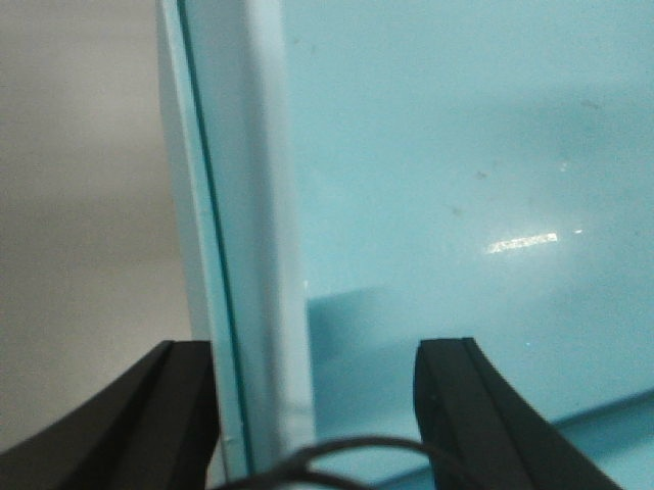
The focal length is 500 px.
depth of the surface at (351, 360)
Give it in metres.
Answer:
0.168 metres
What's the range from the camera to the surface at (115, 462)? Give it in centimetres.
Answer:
7.3 centimetres
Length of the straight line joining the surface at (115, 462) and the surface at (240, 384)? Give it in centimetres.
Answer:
2.5 centimetres
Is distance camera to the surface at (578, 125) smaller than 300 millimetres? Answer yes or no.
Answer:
yes
